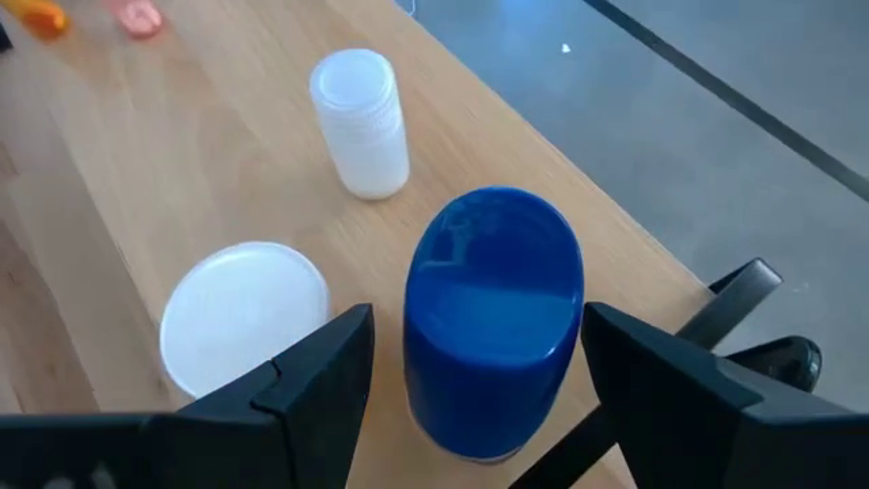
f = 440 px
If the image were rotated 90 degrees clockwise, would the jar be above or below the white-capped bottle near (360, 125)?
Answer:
below
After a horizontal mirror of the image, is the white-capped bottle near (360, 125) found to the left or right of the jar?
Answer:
right
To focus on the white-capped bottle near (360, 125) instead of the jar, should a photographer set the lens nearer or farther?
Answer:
farther
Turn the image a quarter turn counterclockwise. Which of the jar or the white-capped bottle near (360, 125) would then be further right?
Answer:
the jar
